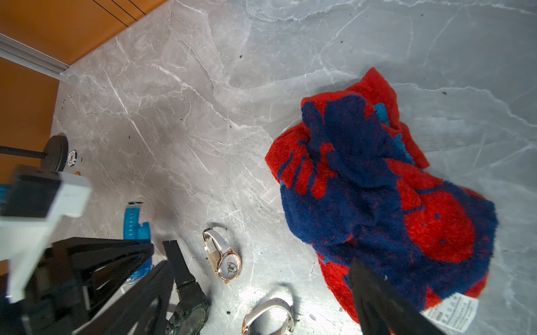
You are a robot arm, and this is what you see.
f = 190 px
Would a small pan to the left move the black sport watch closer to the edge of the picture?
no
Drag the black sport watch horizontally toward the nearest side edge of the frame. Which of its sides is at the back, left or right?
right
